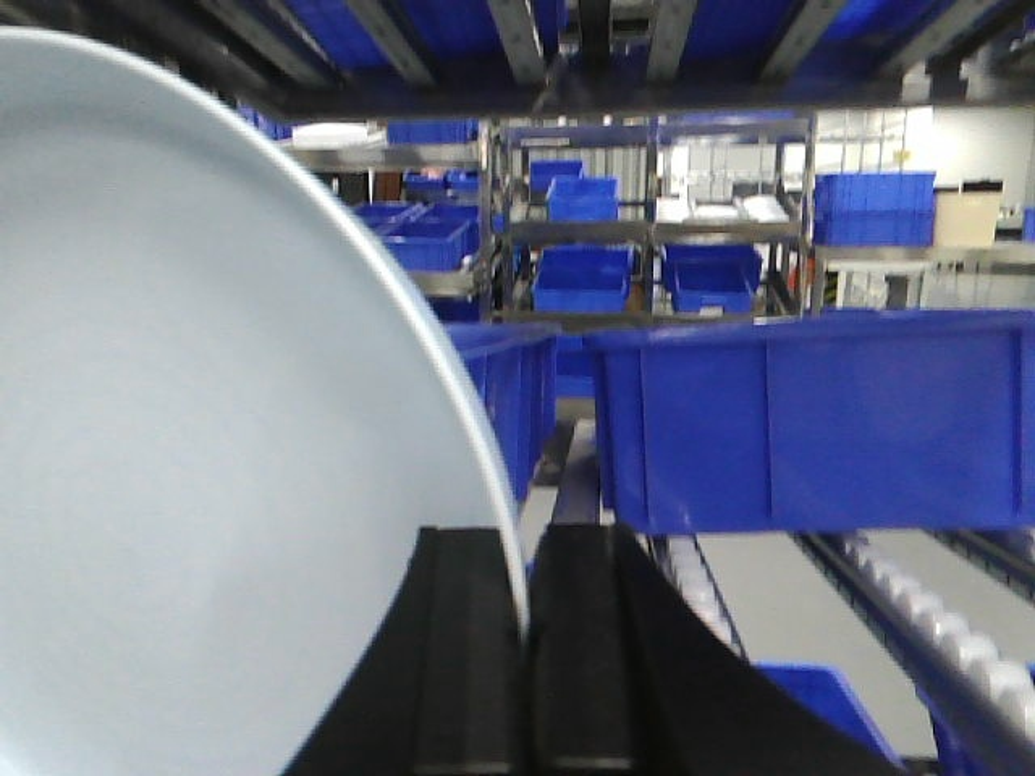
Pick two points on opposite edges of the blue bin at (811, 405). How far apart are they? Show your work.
Real span ≈ 17.0 cm
Opposite edges: (810, 321), (814, 529)
Span in pixels = sqrt((814 - 810)^2 + (529 - 321)^2) = 208 px
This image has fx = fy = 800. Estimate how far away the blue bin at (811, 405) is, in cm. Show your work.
Depth = focal length * real span / span in pixels = 800 * 17.0 / 208 = 65.4 cm
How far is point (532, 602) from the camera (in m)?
0.10
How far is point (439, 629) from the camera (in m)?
0.09
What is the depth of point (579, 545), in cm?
10.9
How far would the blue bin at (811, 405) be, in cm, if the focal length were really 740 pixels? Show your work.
Depth = focal length * real span / span in pixels = 740 * 17.0 / 208 = 60.5 cm
